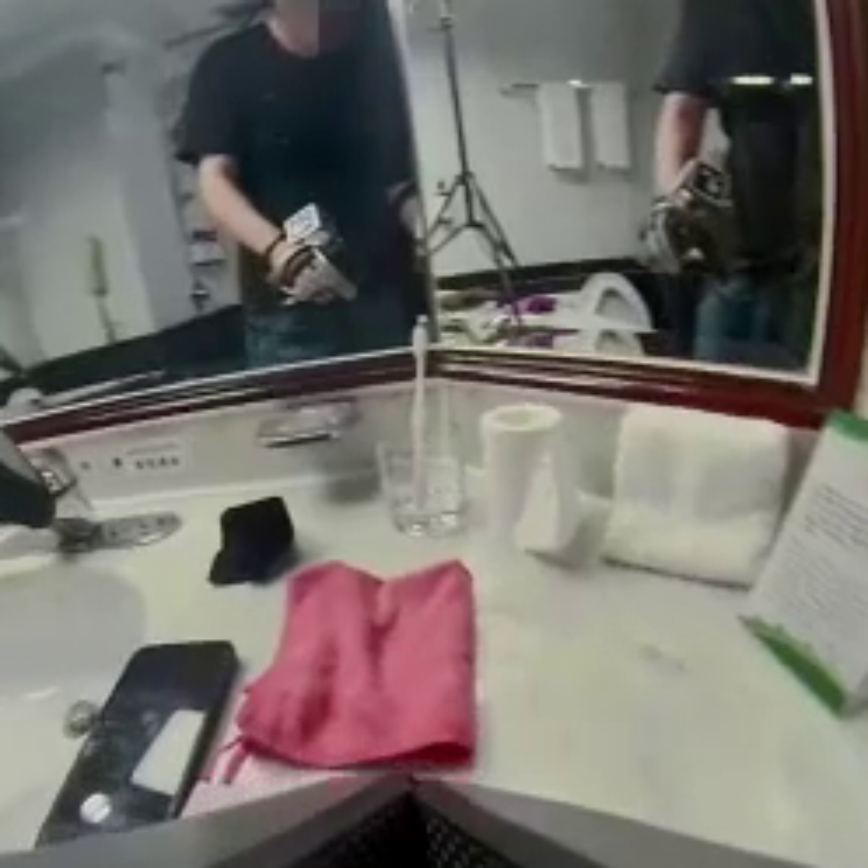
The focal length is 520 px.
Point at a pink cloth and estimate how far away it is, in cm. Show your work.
Position in the image: (365, 666)
Edges: (265, 670), (475, 665)
Size in pixels = sqrt((475 - 265)**2 + (670 - 665)**2) = 210 px
Real size ~ 12.7 cm
Depth = focal length * real size / size in pixels = 520 * 12.7 / 210 = 31.4 cm
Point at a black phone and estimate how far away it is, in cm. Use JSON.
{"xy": [148, 733], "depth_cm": 28.1}
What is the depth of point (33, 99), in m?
1.440
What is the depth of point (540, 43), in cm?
171.0
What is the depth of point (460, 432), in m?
0.558
